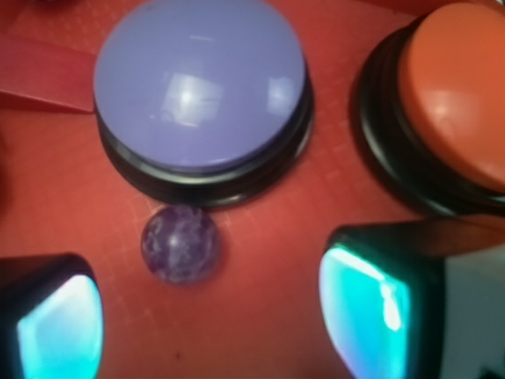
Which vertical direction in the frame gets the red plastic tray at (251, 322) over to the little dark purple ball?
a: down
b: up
b
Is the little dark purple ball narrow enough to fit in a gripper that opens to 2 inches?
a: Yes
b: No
a
